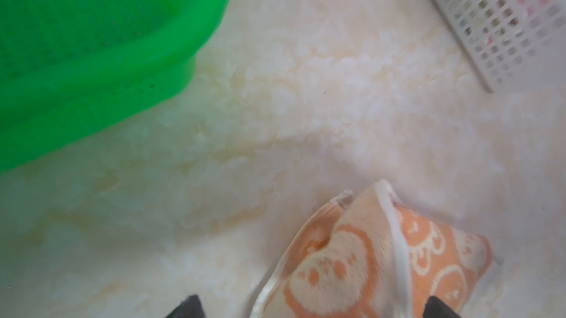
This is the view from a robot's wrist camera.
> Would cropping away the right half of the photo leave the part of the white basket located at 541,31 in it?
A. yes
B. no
B
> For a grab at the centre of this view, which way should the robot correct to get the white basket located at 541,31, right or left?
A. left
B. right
B
